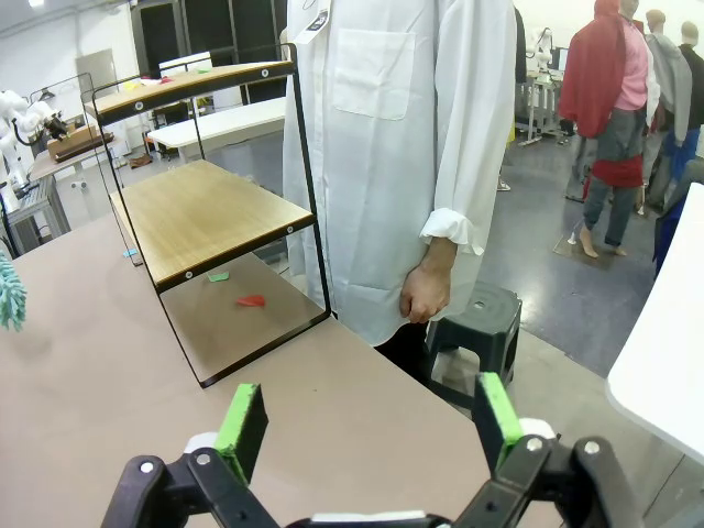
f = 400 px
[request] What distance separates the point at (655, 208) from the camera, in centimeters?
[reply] around 257.0 cm
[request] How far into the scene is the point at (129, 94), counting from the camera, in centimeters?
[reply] around 31.9 cm
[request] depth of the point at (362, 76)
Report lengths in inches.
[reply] around 20.4 in
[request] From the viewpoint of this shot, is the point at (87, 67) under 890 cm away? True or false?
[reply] true
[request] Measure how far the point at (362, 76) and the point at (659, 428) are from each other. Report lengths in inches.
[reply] around 23.9 in
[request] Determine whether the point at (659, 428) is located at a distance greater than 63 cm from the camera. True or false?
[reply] false
